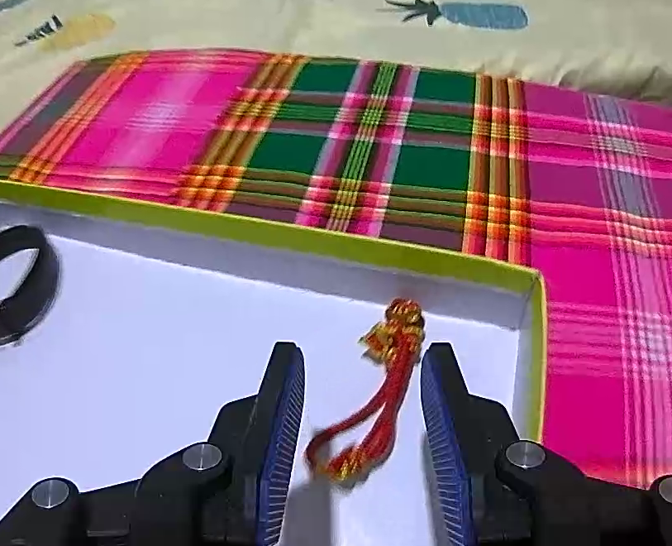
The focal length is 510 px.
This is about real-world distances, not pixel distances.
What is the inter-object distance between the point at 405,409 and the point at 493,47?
1.395ft

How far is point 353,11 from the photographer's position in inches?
21.09

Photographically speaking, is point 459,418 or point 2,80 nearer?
point 459,418

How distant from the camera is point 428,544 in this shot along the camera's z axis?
0.463 feet

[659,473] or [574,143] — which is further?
[574,143]

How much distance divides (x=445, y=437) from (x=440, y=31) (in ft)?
1.638

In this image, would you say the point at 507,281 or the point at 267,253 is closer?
the point at 507,281

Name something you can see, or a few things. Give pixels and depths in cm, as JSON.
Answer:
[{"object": "red-and-gold tassel charm", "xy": [381, 403], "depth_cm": 16.8}, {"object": "pink-and-green plaid cloth", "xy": [652, 256], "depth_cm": 20.1}]

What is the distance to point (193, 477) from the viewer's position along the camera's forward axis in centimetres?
7.7

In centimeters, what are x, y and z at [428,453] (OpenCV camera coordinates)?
(3.0, 6.0, 16.0)

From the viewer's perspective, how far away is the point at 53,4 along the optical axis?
678 millimetres

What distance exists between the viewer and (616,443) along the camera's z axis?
15.3 cm

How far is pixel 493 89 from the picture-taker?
0.286 meters

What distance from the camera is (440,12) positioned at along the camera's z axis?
20.66 inches

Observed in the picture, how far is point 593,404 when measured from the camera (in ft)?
0.539

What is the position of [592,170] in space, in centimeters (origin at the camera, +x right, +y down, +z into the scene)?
(13.3, -5.1, 23.7)

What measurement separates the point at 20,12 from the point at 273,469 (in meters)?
0.946
